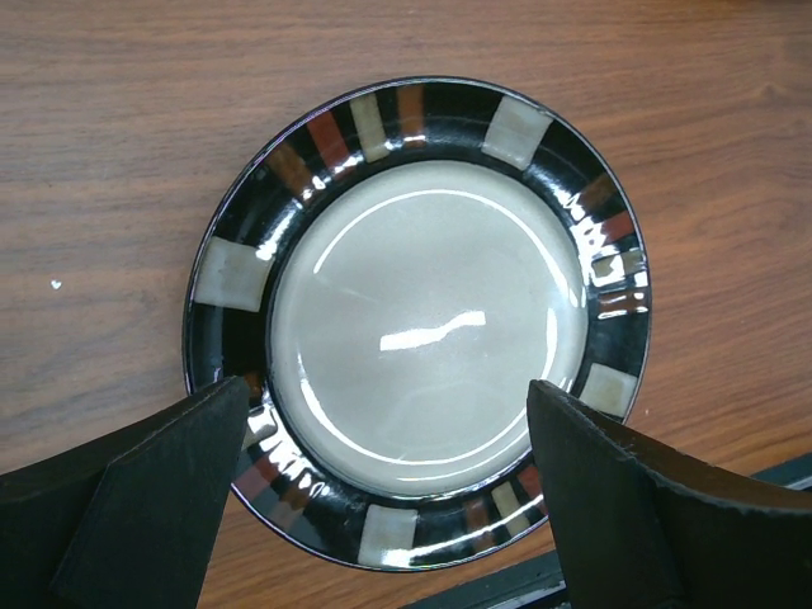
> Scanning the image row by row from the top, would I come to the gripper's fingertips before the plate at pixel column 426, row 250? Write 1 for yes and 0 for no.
0
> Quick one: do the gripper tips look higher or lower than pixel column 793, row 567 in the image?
higher
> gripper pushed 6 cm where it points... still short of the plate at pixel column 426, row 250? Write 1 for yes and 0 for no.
1
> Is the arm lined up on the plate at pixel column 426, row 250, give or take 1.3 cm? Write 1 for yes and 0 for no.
0
